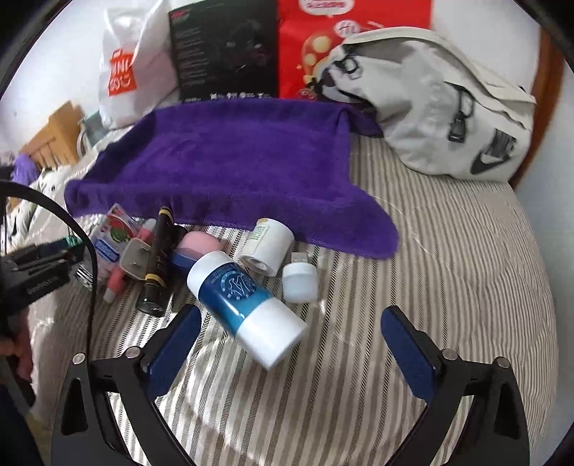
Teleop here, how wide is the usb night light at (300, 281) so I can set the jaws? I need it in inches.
0.9
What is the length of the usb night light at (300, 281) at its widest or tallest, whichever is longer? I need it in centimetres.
3.6
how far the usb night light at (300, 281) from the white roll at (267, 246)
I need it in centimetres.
3.1
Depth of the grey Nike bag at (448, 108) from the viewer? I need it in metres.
0.155
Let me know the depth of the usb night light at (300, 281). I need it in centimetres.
13.6
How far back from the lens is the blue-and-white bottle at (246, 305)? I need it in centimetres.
11.1
